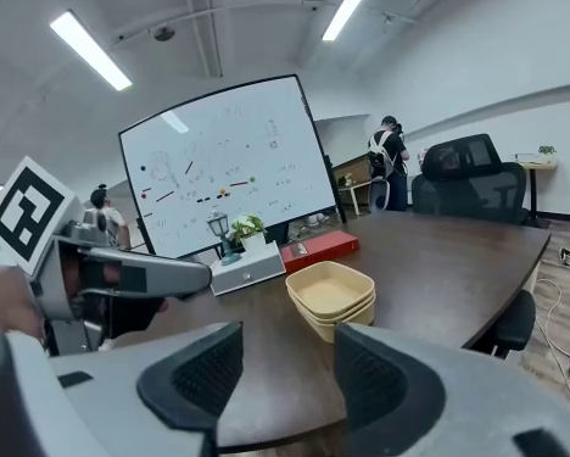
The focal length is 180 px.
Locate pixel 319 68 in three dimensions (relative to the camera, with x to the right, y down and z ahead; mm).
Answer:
(690, -3214, 3004)

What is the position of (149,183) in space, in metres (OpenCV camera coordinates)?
(-0.819, -0.276, 0.953)

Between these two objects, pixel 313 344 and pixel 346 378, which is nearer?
pixel 346 378

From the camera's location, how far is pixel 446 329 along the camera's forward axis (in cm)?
18.8

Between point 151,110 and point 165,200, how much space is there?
119.20 inches

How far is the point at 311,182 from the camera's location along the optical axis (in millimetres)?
1084

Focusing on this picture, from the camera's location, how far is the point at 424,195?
744mm

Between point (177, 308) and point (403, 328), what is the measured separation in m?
0.624

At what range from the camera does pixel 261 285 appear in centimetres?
53.4

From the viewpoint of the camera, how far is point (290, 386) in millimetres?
196

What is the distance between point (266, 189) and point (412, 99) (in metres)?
3.188

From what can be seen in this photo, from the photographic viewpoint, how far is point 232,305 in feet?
1.527

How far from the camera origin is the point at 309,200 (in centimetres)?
109.7

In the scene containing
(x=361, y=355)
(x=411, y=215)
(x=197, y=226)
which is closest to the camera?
(x=361, y=355)

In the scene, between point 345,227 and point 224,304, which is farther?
point 345,227

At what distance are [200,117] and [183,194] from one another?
1.546 feet

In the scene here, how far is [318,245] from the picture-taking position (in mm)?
625

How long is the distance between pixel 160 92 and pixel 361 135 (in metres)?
4.136

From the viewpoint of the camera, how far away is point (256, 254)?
609mm

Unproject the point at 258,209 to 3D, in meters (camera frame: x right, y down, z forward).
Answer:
(-0.153, -0.114, 1.063)

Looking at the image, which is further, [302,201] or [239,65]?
[239,65]

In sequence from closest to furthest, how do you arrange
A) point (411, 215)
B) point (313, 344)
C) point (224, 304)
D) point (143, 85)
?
1. point (313, 344)
2. point (224, 304)
3. point (411, 215)
4. point (143, 85)

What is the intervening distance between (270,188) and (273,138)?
29.9cm
